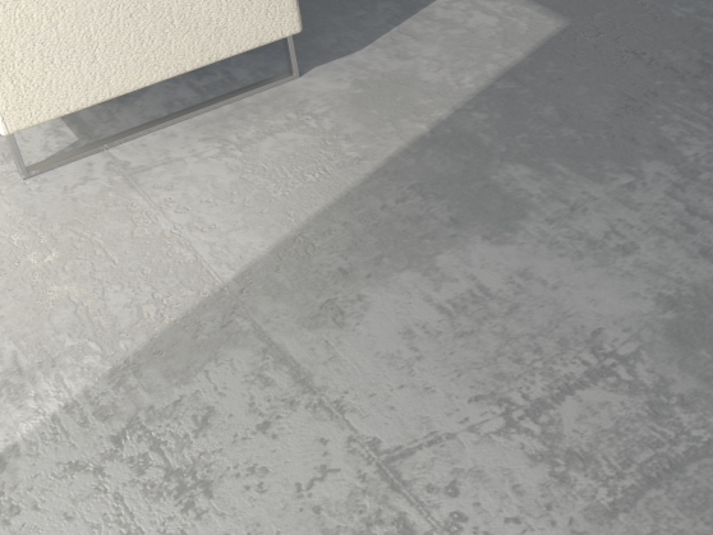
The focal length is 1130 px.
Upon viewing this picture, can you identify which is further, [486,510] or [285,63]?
[285,63]

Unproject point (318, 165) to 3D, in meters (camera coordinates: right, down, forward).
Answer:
(-0.09, -0.25, 2.76)

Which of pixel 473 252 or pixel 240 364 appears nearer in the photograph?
pixel 240 364

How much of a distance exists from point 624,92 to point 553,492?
134 centimetres

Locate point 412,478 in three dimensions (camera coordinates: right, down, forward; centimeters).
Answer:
(10, 36, 193)

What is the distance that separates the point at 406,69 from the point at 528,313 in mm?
1095

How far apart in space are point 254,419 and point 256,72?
1369 mm

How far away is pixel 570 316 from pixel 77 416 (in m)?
0.95

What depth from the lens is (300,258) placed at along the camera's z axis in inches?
97.2

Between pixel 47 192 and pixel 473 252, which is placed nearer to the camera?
pixel 473 252

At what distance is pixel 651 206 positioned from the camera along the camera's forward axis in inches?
96.6

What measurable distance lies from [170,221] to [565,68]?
1.13 meters

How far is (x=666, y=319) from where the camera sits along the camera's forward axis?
2.15 metres

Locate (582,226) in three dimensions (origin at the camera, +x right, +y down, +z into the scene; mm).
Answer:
(489, -89, 2427)

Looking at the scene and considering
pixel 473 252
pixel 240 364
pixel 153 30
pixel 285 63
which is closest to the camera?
pixel 240 364

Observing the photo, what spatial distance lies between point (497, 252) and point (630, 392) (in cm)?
50

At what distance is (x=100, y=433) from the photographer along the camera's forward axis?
213 cm

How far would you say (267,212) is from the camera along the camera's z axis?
2628 millimetres

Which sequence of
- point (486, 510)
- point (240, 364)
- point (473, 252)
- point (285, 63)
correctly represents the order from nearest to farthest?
point (486, 510)
point (240, 364)
point (473, 252)
point (285, 63)

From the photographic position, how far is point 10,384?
2270mm

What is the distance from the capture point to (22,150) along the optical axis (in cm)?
300

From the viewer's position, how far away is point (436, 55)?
314 centimetres

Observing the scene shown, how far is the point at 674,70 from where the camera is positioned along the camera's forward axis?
2.91 m
